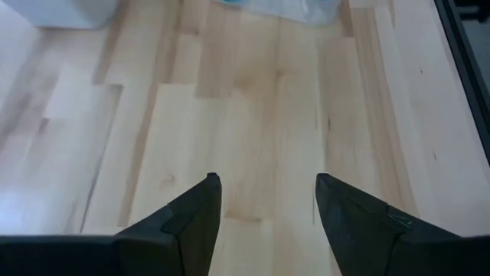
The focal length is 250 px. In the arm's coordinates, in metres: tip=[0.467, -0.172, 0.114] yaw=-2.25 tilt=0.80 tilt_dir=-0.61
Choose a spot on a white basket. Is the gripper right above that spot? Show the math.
White basket: at (302, 14)
Spot straight below the gripper: (268, 220)
Gap right in the image ≈ 0.049 m
Gap up in the image ≈ 0.237 m
Image right, in the arm's axes = (cos(yaw), sin(yaw)) = (cos(-2.25), sin(-2.25)) = (-0.628, -0.778)
Image up, in the arm's axes = (-sin(yaw), cos(yaw)) = (0.778, -0.628)
Move = gap right · image right + gap up · image up = 0.049 · (-0.628, -0.778) + 0.237 · (0.778, -0.628) = (0.154, -0.187) m
Goal = tip + move = (0.467, -0.172) + (0.154, -0.187) = (0.621, -0.359) m
Length of the move = √(0.154² + (-0.187)²) = 0.242 m
Lined up (within 0.02 m)? 0.242 ≥ 0.02, so no
